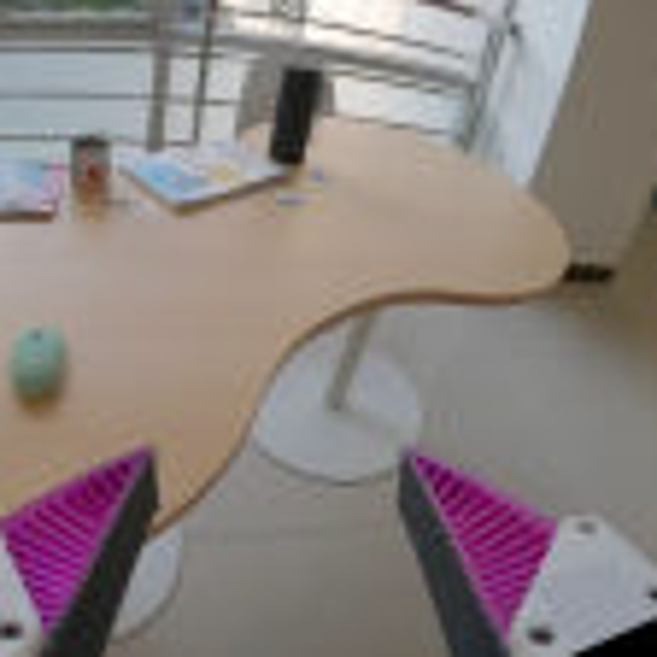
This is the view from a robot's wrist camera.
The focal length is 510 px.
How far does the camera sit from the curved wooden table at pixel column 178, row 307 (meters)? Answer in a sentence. The distance between the lens and the curved wooden table at pixel column 178, row 307 is 0.634 meters.
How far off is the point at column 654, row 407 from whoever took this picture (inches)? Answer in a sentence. The estimated depth of the point at column 654, row 407 from the camera is 76.3 inches.
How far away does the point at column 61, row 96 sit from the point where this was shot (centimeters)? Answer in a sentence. In this image, the depth of the point at column 61, row 96 is roughly 181.9 centimeters.
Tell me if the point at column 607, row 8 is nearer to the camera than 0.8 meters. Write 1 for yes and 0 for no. 0
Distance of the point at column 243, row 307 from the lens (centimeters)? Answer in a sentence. The point at column 243, row 307 is at a depth of 66.4 centimeters.
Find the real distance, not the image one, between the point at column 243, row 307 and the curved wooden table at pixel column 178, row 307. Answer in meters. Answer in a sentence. The point at column 243, row 307 and the curved wooden table at pixel column 178, row 307 sit about 0.084 meters from each other.
